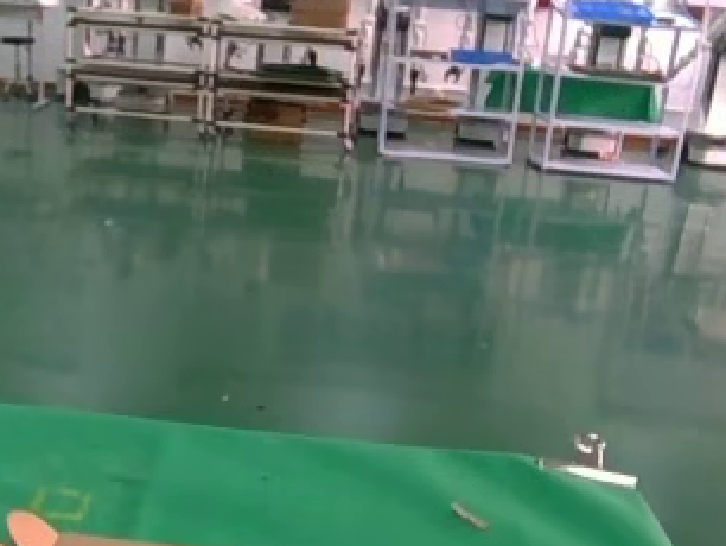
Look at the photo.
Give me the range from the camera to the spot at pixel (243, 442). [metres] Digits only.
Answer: 0.762
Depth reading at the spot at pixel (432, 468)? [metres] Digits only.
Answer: 0.755
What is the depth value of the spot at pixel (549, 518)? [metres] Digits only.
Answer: 0.695
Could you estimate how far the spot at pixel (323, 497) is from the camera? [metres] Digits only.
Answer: 0.692
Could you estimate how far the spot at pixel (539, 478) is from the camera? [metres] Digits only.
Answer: 0.751
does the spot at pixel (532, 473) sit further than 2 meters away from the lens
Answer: Nope
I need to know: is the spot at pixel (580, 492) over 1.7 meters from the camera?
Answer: Nope
